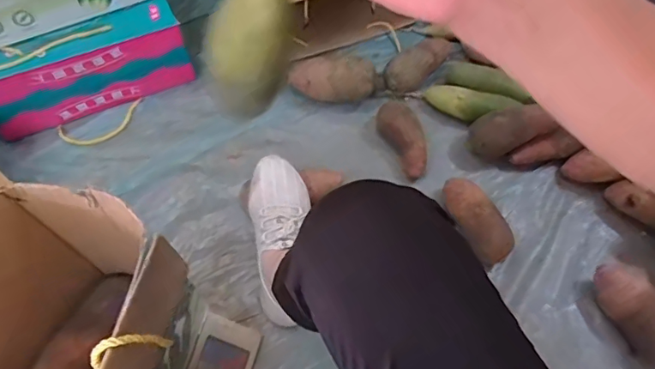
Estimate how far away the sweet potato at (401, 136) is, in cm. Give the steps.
Opposite edges: (382, 104), (425, 171)
Real size ≈ 13.6 cm
Size in pixels = √((425 − 382)² + (171 − 104)²) = 80 px
Focal length ≈ 490 px
Distance = focal length × real size / size in pixels = 490 × 13.6 / 80 = 83.3 cm
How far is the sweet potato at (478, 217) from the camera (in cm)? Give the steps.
Opposite edges: (451, 178), (504, 258)
Real size ≈ 15.0 cm
Size in pixels = √((504 − 451)² + (258 − 178)²) = 96 px
Distance = focal length × real size / size in pixels = 490 × 15.0 / 96 = 76.6 cm
